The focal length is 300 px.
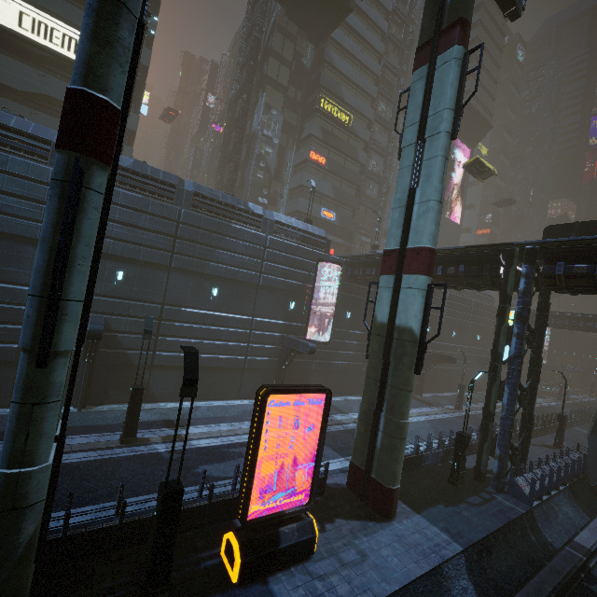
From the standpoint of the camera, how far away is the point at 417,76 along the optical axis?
12828mm

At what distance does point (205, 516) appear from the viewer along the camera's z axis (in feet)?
30.2

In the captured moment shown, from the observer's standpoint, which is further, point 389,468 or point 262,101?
point 262,101

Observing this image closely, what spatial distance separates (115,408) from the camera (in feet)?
54.2

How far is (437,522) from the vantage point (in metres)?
11.3

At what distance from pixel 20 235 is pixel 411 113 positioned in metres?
18.8

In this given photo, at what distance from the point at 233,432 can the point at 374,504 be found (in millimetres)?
7917

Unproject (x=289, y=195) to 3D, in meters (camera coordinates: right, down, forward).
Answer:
(-1.09, -12.68, 36.72)

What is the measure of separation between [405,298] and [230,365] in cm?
1337

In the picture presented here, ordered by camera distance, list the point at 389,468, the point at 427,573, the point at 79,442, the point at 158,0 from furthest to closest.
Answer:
the point at 158,0, the point at 79,442, the point at 389,468, the point at 427,573

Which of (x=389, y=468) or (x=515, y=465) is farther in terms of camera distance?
(x=515, y=465)

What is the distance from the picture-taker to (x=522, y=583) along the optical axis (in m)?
9.57

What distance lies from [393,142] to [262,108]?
69.5ft

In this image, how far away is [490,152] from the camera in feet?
247

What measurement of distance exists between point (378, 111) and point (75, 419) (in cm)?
4992

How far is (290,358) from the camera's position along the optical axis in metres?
21.6

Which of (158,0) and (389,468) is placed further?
(158,0)

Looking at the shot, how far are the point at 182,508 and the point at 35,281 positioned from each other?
7.56 meters

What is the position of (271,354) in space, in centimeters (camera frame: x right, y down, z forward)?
(-199, 422, 2230)

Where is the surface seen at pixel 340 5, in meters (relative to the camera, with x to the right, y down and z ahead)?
(4.23, -29.25, 29.77)

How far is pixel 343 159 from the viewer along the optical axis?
37.7 m

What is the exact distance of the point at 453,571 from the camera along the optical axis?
376 inches

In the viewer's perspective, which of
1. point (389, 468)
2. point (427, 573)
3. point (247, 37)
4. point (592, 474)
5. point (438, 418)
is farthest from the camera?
point (247, 37)
